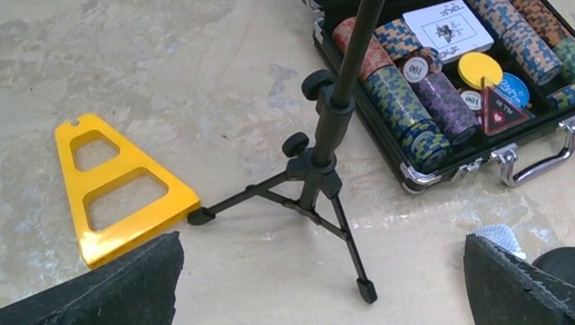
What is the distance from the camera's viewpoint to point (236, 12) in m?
0.533

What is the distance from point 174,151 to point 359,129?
0.175 metres

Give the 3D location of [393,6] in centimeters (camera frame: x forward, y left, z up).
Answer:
(52.4, -11.9, 17.5)

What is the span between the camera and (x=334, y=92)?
0.898 ft

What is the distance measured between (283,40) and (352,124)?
12.4cm

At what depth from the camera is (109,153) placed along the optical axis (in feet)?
1.421

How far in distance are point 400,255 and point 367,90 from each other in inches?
6.34

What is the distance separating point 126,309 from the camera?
0.372 ft

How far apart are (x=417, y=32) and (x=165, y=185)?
304mm

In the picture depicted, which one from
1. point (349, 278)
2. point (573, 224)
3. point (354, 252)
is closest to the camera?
point (354, 252)

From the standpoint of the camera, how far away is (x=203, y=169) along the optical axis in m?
0.436

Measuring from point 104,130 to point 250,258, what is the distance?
167mm

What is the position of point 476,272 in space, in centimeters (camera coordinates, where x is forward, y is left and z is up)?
(12.8, -5.3, -3.1)

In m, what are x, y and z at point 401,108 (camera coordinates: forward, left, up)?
(0.435, -0.106, 0.050)

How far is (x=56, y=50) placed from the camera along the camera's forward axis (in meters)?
0.485

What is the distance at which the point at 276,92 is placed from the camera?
484 millimetres

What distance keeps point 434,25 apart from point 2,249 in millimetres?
454

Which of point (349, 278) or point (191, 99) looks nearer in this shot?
point (349, 278)

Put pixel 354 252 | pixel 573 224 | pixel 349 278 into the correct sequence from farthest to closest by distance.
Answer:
pixel 573 224 → pixel 349 278 → pixel 354 252

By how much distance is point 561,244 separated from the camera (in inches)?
16.91

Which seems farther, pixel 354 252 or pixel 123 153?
pixel 123 153

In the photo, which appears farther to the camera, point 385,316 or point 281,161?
point 281,161

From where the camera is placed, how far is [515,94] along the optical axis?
0.494m
